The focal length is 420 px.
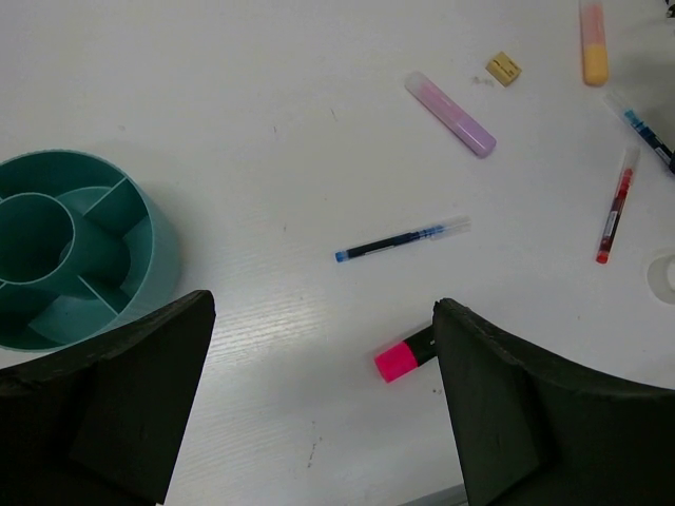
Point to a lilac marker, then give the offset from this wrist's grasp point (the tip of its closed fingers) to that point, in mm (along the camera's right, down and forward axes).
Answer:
[450, 115], offset (127, -167, 291)

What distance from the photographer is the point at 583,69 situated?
477 mm

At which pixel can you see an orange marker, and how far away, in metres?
[593, 43], 0.474 metres

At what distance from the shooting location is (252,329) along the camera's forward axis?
0.384 m

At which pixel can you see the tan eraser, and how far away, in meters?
[503,69], 0.457 meters

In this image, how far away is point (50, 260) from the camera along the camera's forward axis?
32.8 centimetres

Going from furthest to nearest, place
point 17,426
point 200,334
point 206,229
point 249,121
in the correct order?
1. point 249,121
2. point 206,229
3. point 200,334
4. point 17,426

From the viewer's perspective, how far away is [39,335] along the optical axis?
0.334 metres

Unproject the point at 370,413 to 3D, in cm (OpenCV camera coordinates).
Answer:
(3.0, 14.4, 37.8)

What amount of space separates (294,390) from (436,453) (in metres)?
0.141

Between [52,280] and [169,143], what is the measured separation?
0.640 ft

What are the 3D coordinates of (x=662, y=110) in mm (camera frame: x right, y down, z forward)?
(378, -170, 476)

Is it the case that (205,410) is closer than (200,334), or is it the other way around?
(200,334)

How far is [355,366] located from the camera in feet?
1.265

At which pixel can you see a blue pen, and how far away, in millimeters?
[401,240], 411 millimeters

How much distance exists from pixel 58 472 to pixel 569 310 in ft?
1.461

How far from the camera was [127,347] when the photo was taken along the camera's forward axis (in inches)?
3.63

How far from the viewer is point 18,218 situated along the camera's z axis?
0.931ft

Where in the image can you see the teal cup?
(159, 248)

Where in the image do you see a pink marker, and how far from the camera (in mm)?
(398, 362), 374 mm

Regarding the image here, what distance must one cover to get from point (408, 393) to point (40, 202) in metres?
0.333

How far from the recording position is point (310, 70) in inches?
17.60

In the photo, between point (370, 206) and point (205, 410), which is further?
point (370, 206)
